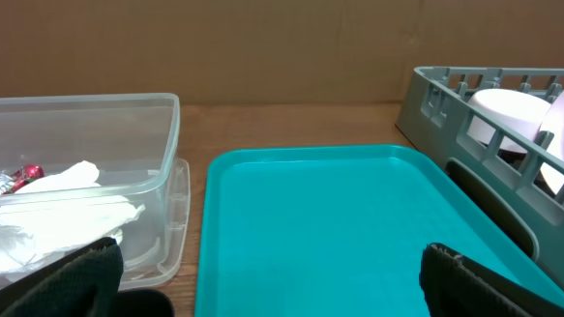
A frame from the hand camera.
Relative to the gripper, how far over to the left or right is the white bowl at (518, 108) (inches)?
12.3 inches to the right

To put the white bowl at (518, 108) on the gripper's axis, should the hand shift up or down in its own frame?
down

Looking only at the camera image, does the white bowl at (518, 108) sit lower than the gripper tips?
no

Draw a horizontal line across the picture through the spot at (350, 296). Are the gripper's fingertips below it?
no

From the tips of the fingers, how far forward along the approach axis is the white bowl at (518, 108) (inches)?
12.0 inches

